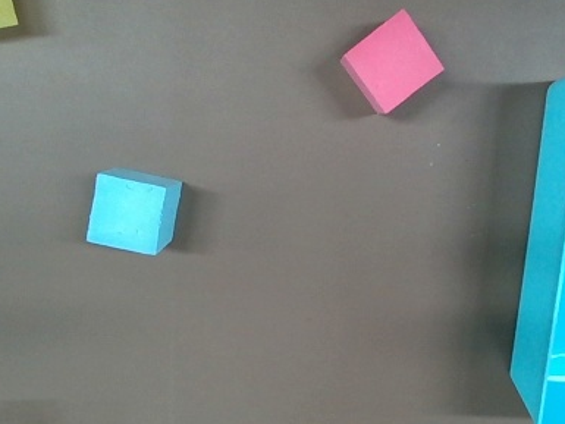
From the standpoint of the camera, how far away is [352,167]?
534 mm

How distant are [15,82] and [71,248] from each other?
0.522 feet

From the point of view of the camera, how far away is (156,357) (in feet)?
1.89

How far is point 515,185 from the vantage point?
528 mm

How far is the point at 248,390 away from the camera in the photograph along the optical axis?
57.6cm

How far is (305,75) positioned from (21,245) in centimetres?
31.7

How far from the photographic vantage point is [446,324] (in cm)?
55.3

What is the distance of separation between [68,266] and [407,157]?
34.3cm

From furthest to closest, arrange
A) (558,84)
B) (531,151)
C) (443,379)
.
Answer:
(443,379)
(531,151)
(558,84)

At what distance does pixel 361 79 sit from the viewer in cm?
46.4

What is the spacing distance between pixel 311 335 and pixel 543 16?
1.212ft

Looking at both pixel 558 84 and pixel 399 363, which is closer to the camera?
pixel 558 84

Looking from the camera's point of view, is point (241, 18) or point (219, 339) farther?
point (219, 339)

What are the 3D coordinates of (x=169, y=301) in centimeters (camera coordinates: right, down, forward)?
(-11.0, 8.9, 56.6)

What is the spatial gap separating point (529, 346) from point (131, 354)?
1.260 feet

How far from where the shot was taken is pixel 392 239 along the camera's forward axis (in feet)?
1.78

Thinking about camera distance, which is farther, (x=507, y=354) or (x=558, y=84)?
(x=507, y=354)

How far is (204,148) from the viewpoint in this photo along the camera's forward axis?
0.54m

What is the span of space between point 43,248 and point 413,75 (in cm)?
38.1

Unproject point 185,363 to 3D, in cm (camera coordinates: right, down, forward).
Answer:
(-9.7, 15.3, 57.5)

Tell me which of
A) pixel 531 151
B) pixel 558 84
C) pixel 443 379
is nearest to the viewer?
pixel 558 84

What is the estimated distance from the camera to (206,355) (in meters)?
0.57

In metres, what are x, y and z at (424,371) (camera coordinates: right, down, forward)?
(0.145, 0.163, 0.562)
